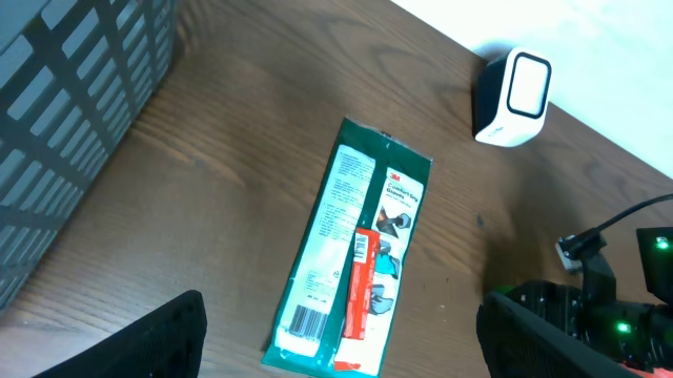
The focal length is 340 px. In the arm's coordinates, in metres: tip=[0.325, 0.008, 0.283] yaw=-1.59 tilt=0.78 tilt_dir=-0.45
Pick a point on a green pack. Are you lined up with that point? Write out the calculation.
Green pack: at (374, 179)
Spot straight below the gripper: (230, 280)
Gap right in the picture ≈ 0.164 m
Gap up in the picture ≈ 0.126 m
Picture right, in the arm's axes = (cos(yaw), sin(yaw)) = (cos(-1.59), sin(-1.59)) = (-0.019, -1.000)
Picture up, in the arm's axes = (-sin(yaw), cos(yaw)) = (1.000, -0.019)
Move = gap right · picture right + gap up · picture up = 0.164 · (-0.019, -1.000) + 0.126 · (1.000, -0.019) = (0.123, -0.166) m
New position = tip + move = (0.325, 0.008) + (0.123, -0.166) = (0.448, -0.158) m
Length of the move = √(0.123² + (-0.166)²) = 0.207 m
Lined up (within 0.02 m)? 0.207 ≥ 0.02, so no
